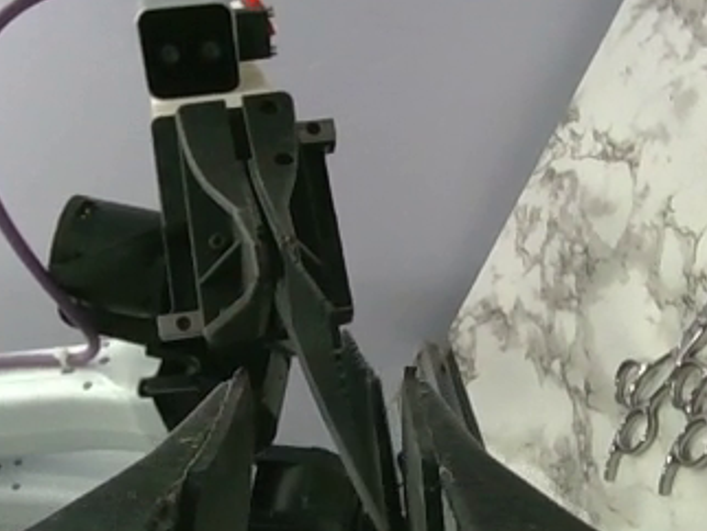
* **distant one of the spot at (x=593, y=516), the spot at (x=508, y=110):** The spot at (x=508, y=110).
* **depth at the spot at (x=214, y=409):** 129 mm.
* **Euclidean distance the spot at (x=312, y=55) to the spot at (x=681, y=25):** 306 mm.
* **the spot at (x=405, y=189) distance from viewpoint:** 794 mm.
* **farther of the spot at (x=514, y=97) and the spot at (x=681, y=25):** The spot at (x=514, y=97).
* **depth at the spot at (x=312, y=55):** 751 mm.
* **real distance the spot at (x=593, y=516) to the spot at (x=214, y=409):** 375 mm.
